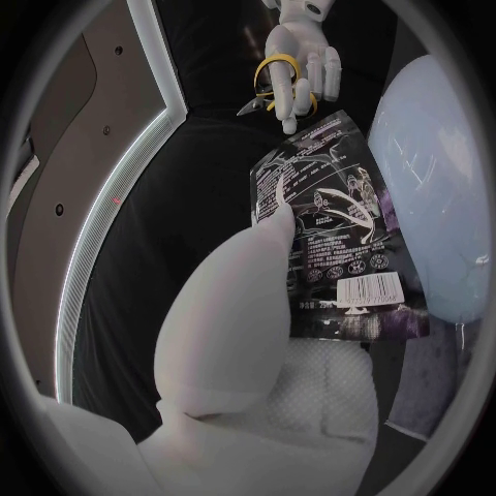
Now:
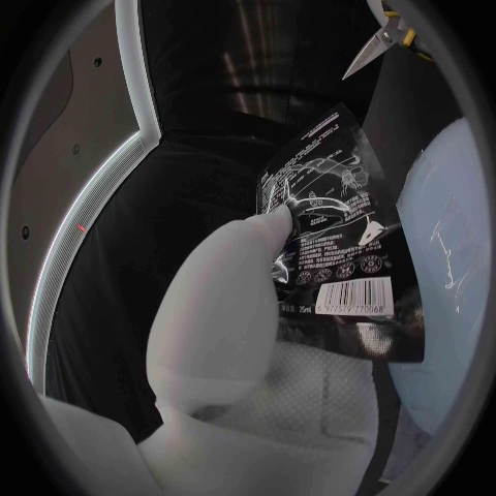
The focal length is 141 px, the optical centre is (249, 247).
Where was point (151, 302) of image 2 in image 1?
[185, 256]
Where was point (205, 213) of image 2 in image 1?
[234, 177]
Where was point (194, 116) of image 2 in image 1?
[219, 90]
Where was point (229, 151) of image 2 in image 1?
[255, 121]
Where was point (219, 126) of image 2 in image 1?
[244, 98]
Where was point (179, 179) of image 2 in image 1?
[208, 149]
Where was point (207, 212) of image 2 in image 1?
[236, 176]
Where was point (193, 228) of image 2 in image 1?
[224, 190]
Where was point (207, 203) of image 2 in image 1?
[236, 168]
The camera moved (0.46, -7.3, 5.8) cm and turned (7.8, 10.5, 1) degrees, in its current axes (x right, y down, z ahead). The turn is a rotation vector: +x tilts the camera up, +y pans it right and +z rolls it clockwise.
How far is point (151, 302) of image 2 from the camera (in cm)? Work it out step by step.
Same point in image 1: (185, 256)
Lens distortion: too large to triangulate
Depth by eye ≈ 54.1 cm
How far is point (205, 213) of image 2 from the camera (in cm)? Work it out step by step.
Same point in image 1: (234, 177)
Lens distortion: too large to triangulate
Depth by eye ≈ 75.8 cm
